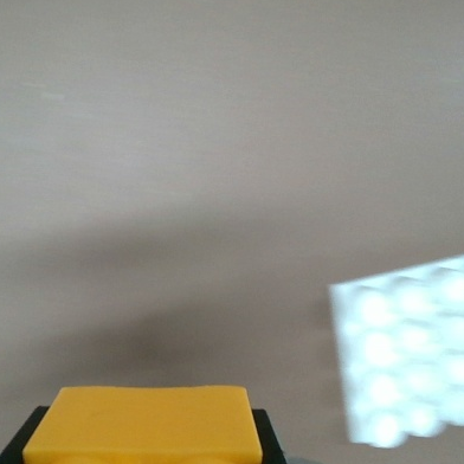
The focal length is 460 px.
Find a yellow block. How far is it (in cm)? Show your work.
Location: (122, 459)
Edge pixels: (25, 459), (259, 459)
Span in pixels = 259 - 25 = 234 px
True span: about 6.2 cm
Distance from the camera = focal length * true span / span in pixels = 460 * 6.2 / 234 = 12.2 cm
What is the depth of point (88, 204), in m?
0.302
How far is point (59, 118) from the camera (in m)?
0.293
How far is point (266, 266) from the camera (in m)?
0.325
